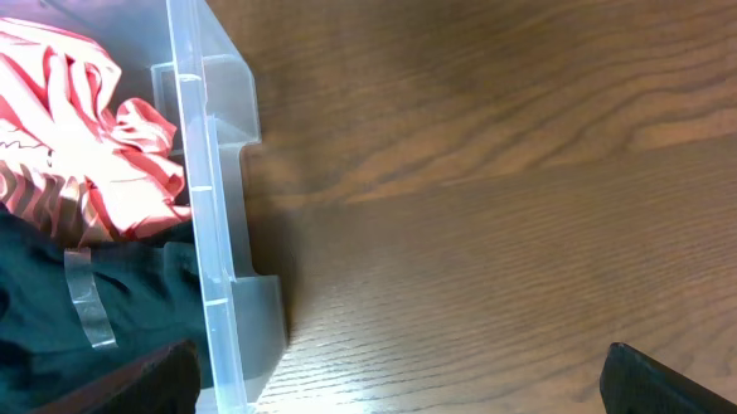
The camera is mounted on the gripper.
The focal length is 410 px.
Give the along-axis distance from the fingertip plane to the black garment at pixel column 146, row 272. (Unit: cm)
approximately 13 centimeters
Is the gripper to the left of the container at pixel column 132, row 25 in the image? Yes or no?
no
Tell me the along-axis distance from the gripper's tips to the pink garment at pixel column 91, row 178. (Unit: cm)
approximately 17 centimeters
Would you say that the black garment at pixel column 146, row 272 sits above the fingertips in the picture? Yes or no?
yes
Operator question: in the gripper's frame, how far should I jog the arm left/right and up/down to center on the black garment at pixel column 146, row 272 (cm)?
left 15 centimeters / down 5 centimeters
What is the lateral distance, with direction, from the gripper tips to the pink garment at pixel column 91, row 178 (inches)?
left 8 inches
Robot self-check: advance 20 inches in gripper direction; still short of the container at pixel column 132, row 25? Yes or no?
no
